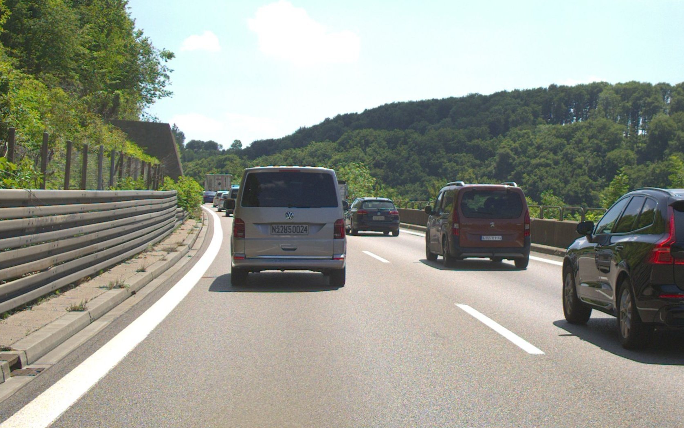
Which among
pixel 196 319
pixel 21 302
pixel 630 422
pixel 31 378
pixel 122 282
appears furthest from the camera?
pixel 122 282

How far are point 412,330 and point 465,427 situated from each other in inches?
253

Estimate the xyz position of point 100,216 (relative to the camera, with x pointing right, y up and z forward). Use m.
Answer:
(-3.57, -0.04, 20.67)

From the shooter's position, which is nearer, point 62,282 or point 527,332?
point 527,332

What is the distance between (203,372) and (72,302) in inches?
229

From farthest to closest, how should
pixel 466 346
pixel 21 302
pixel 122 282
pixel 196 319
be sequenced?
pixel 122 282, pixel 196 319, pixel 21 302, pixel 466 346

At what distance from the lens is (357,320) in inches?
663

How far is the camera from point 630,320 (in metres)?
14.3

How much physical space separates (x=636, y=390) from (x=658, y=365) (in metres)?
1.70

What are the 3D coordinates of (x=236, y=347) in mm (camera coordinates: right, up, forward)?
(-1041, -1301, 13797)

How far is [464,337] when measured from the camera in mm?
15045

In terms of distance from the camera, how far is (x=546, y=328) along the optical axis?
16178 mm

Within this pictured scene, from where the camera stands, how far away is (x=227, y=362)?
1259 cm

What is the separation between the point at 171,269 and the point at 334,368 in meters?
13.8

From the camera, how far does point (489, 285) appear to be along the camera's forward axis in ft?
77.7

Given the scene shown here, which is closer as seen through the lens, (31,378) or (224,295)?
(31,378)

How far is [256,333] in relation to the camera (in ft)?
49.5

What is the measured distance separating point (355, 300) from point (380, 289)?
1924mm

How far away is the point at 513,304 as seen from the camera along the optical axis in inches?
778

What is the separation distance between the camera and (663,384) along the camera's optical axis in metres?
11.6

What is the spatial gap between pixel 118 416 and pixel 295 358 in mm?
3576

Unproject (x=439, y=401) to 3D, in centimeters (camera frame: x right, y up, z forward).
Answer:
(72, -138, 1036)

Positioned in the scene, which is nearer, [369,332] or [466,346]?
[466,346]
